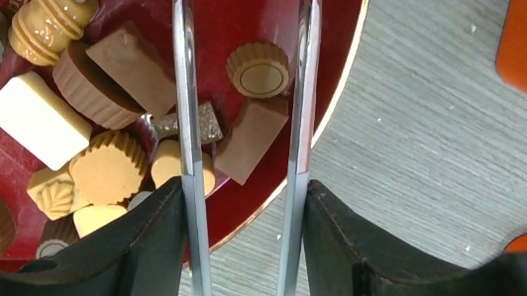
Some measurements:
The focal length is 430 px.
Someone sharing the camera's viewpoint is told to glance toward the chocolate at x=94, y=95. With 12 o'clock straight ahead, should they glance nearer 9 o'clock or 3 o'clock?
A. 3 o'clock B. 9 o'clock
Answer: B
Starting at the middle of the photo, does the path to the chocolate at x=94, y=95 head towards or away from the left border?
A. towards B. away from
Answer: A
